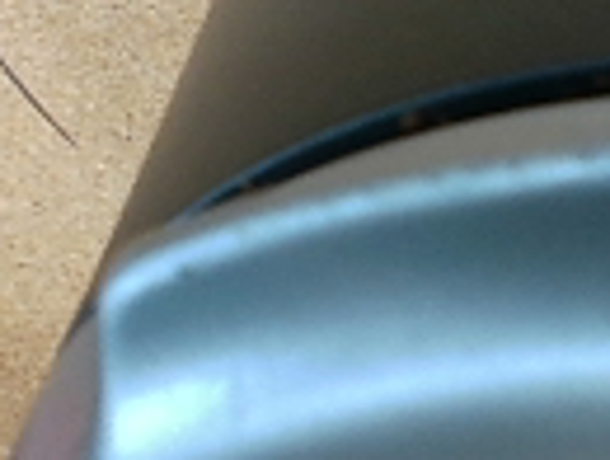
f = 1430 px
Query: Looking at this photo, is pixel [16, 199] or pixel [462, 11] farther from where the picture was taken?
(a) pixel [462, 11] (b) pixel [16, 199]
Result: b
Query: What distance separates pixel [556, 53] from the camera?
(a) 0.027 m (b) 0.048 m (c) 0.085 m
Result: c
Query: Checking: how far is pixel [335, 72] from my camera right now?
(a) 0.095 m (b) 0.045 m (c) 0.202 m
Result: a
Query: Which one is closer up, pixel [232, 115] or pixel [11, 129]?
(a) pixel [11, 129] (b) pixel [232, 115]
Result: b
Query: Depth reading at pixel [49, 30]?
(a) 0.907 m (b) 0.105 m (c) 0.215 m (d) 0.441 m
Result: d
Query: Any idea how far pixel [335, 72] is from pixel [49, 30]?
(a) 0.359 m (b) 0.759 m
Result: a
